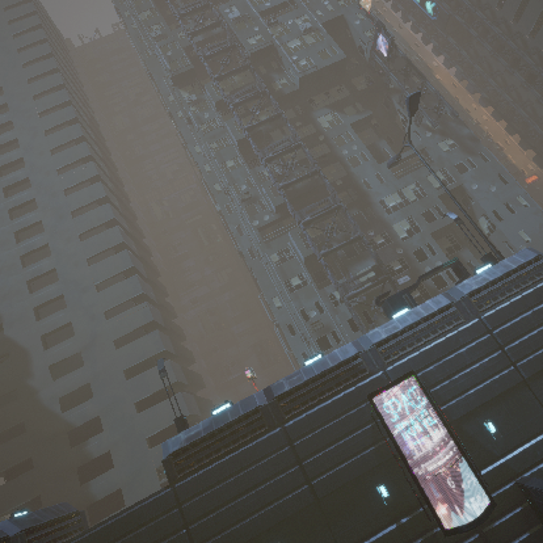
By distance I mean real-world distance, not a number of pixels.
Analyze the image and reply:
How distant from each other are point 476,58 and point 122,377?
6120cm

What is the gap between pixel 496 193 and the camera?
133 ft

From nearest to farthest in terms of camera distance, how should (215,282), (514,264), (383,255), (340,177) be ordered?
(514,264) → (383,255) → (340,177) → (215,282)

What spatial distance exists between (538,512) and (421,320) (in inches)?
378

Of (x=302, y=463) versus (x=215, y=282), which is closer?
(x=302, y=463)

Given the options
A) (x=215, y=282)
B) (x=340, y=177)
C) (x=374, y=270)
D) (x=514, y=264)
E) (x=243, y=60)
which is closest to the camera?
(x=514, y=264)

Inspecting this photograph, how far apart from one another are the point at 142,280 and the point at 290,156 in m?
19.4

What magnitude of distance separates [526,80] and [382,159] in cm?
2583

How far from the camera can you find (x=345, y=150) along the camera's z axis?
43.6 m

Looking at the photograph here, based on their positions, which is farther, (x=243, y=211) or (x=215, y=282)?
(x=215, y=282)

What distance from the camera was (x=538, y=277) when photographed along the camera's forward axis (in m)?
23.4

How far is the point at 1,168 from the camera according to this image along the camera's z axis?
1850 inches

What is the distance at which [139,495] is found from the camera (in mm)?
34511

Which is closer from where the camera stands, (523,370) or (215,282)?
(523,370)

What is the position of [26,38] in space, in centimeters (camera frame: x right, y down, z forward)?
(-3194, -3053, 5351)

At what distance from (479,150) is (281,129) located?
813 inches

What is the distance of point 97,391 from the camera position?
37558 millimetres

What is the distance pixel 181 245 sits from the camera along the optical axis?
3031 inches

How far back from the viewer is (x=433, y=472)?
20617 mm

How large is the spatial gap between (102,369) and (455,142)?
4102cm

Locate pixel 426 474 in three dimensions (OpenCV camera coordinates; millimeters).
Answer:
(7447, 9611, 20627)

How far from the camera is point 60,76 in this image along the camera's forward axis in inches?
1994

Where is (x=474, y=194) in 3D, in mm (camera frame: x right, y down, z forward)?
(20024, -7663, 40629)
